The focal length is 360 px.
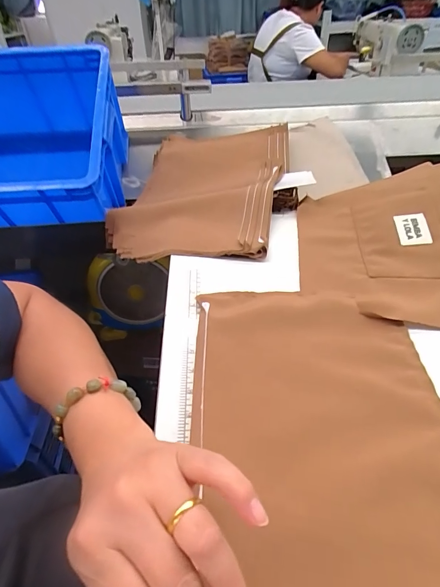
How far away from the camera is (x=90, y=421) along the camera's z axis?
0.870 feet

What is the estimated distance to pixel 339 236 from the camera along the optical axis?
21.41 inches

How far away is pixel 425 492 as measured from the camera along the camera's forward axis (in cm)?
26.7

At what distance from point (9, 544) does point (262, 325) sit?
313 mm

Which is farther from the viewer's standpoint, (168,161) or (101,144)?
(168,161)

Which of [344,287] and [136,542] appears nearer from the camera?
[136,542]

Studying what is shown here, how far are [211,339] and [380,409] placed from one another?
17.5cm

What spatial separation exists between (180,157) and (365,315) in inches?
22.23

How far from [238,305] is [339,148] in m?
0.618

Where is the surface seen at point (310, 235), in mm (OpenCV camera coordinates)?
(141, -90, 553)

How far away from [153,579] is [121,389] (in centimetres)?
15.1

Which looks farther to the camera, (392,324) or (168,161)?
(168,161)

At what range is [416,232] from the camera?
50.5 centimetres

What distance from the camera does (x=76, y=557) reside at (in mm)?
169

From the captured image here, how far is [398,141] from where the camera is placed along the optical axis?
85.4 centimetres

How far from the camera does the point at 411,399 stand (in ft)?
1.080

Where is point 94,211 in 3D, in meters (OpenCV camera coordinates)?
(-0.215, -0.140, 0.611)

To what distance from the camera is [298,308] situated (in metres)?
0.430

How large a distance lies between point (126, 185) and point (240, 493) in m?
0.740

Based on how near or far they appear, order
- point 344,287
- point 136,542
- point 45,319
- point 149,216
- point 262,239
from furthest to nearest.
point 149,216 > point 262,239 > point 344,287 > point 45,319 > point 136,542

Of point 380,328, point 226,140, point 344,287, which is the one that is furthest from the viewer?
point 226,140

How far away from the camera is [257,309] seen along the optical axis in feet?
1.402

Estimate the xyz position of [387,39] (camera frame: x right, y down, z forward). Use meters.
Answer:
(0.707, -1.072, 1.504)
